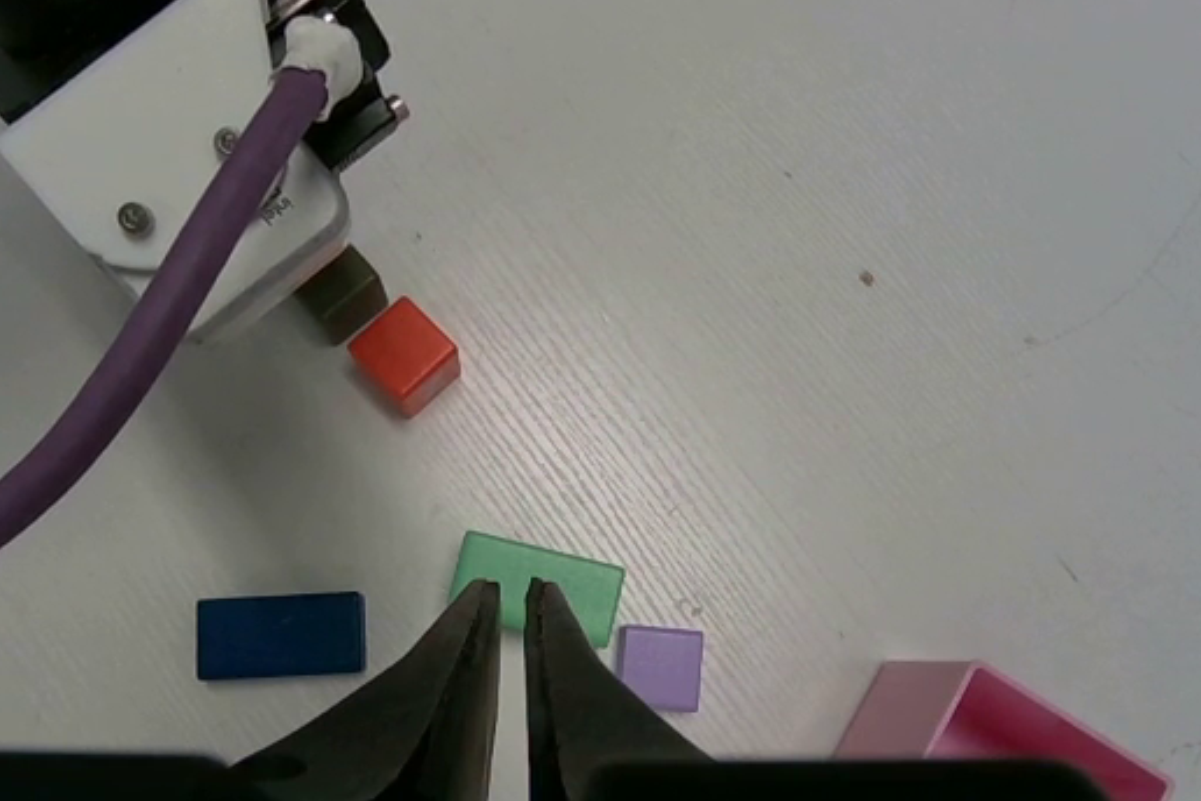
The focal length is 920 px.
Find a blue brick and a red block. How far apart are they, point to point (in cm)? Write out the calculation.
Blue brick: at (296, 634), depth ≈ 33.4 cm
Red block: at (403, 350), depth ≈ 33.7 cm
Difference across the image ≈ 11.1 cm
Depth difference = 33.7 − 33.4 = 0.3 cm
Distance = √(difference across the image² + depth difference²) = √(11.1² + 0.3²) = 11.1 cm
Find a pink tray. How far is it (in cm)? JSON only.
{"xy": [920, 709], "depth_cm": 30.3}
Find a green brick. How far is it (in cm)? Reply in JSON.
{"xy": [590, 583], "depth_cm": 32.5}
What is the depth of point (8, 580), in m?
0.34
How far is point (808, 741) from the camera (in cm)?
35.0
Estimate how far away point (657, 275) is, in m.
0.38
